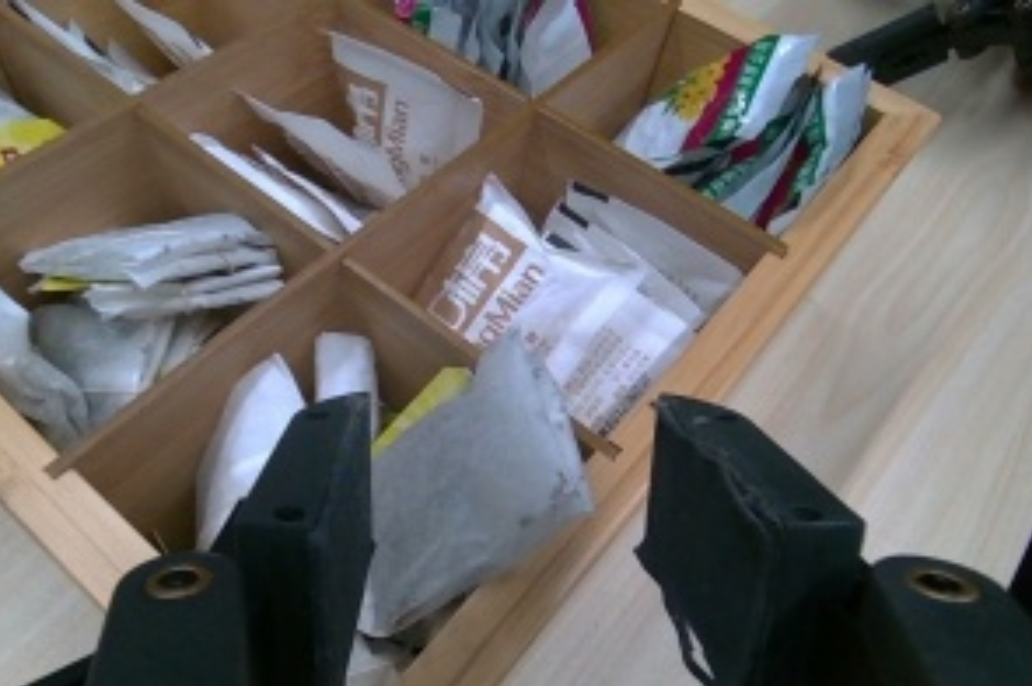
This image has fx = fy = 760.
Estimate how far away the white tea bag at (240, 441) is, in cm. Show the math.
Real size ≈ 3.4 cm
Edge pixels: (196, 511), (286, 369)
Size in the image = √((286 - 196)² + (511 - 369)²) = 168 px
Distance from the camera = focal length · real size / size in the image = 760 · 3.4 / 168 = 15.4 cm
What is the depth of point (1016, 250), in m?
0.285
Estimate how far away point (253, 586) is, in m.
0.075
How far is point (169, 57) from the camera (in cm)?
22.8
